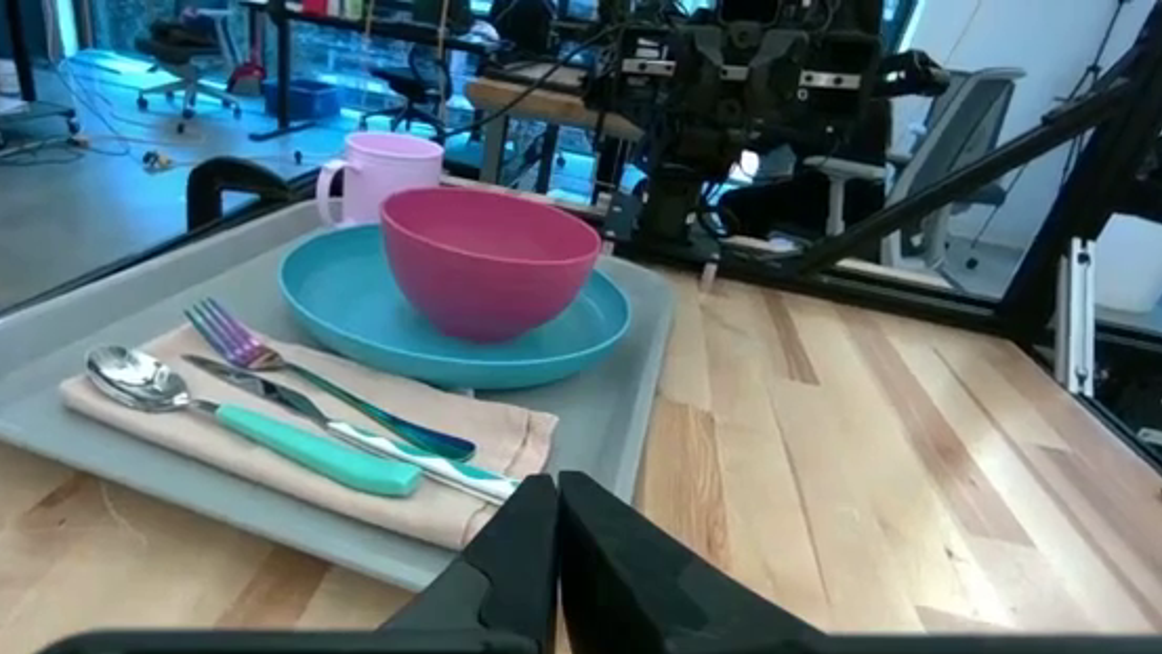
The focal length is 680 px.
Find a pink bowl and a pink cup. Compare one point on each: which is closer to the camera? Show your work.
Pink bowl: pixel (488, 261), depth ≈ 39.9 cm
Pink cup: pixel (391, 165), depth ≈ 60.6 cm
Depths: 39.9 < 60.6
Closer: pink bowl
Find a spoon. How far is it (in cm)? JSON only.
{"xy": [133, 379], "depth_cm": 35.7}
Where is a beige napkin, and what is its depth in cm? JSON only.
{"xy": [442, 516], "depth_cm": 31.1}
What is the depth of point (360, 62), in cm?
437.7
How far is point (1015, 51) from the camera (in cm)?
329.5
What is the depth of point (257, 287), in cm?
51.6
